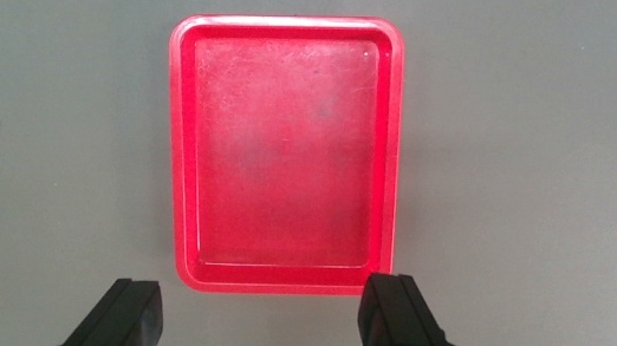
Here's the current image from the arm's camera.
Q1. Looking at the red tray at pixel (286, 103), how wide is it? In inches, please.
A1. 10.3 inches

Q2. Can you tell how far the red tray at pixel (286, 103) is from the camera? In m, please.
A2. 0.553 metres

